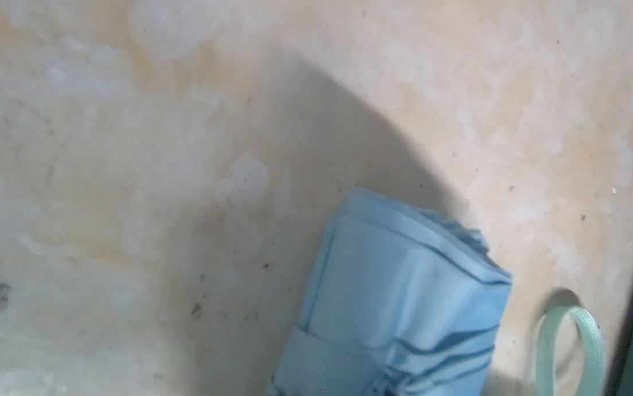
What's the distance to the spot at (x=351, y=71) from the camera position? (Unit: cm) ~13.3 centimetres
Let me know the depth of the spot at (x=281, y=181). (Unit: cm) ~12.7 centimetres
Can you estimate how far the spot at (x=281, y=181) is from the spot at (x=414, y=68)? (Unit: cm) ~6.2 centimetres
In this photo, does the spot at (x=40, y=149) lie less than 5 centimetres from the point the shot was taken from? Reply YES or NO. NO
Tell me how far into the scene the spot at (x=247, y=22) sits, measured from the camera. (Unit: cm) ~12.3 centimetres
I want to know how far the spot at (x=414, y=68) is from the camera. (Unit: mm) ~138 millimetres
